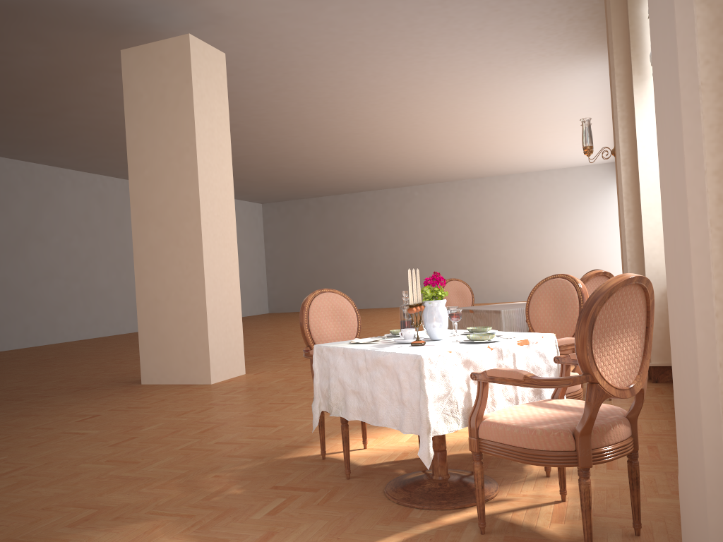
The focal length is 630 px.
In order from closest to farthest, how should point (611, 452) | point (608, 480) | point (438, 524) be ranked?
point (611, 452)
point (438, 524)
point (608, 480)

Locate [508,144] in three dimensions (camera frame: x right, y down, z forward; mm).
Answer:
(3504, -3213, 14974)

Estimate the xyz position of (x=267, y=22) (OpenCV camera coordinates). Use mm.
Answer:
(-1084, -2949, 7199)

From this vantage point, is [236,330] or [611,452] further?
[236,330]

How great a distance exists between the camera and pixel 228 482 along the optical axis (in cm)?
312

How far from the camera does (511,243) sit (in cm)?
1966

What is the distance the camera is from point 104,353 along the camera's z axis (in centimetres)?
1079

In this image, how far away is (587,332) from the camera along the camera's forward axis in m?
1.96

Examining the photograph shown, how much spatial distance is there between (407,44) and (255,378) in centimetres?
471

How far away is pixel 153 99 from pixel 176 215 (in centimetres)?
127

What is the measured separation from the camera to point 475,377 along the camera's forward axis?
7.46ft

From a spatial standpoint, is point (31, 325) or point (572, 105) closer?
point (572, 105)

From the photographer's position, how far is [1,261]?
1283 cm

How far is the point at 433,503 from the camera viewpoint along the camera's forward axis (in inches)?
103

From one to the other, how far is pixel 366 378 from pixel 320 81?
7.66 meters

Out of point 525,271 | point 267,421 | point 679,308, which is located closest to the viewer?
point 679,308

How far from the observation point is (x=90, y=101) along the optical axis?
9.71 m

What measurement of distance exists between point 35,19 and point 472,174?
14.3 metres

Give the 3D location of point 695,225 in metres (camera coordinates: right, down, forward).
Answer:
(0.63, -0.10, 1.17)

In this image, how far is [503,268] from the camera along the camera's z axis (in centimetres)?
1978

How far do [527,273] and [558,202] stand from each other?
2.36m

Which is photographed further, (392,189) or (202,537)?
(392,189)

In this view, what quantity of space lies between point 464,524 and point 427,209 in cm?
1858
